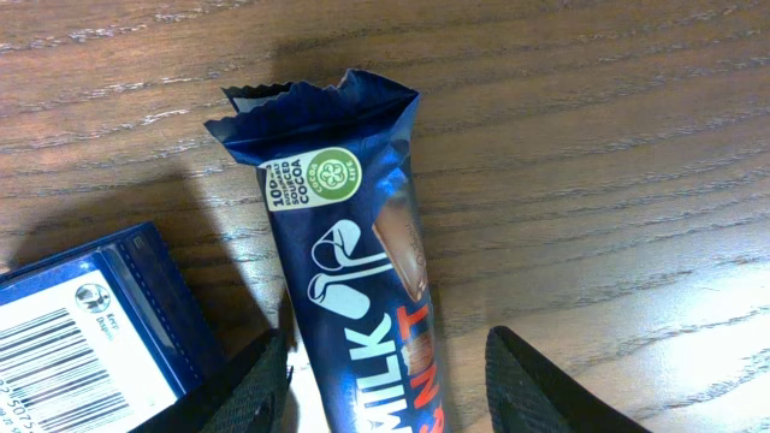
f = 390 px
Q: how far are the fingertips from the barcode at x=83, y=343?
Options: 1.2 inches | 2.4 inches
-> 2.4 inches
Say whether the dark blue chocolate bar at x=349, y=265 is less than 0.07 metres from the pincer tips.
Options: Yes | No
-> Yes
